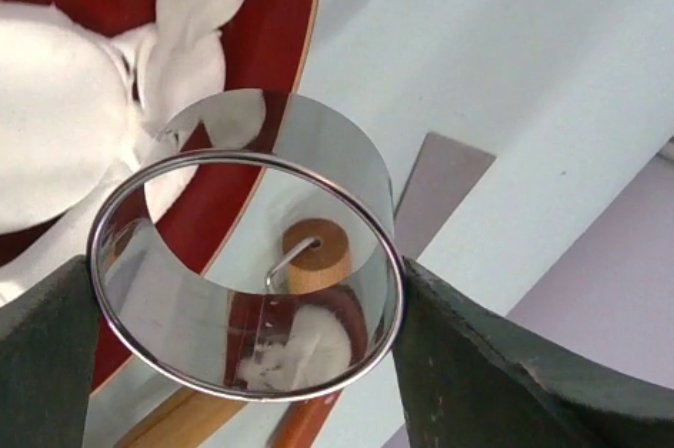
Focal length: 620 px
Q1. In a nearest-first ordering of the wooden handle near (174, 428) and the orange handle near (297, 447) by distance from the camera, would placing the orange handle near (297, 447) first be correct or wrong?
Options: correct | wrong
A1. wrong

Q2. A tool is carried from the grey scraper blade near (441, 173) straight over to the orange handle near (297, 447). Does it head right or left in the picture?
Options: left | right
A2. left

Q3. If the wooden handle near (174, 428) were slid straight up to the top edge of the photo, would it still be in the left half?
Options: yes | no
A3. yes

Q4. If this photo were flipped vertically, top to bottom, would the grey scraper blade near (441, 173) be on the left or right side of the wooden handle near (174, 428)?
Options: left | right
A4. right

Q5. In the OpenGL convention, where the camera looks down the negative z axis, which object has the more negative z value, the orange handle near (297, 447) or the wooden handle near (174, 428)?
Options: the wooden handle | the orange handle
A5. the orange handle

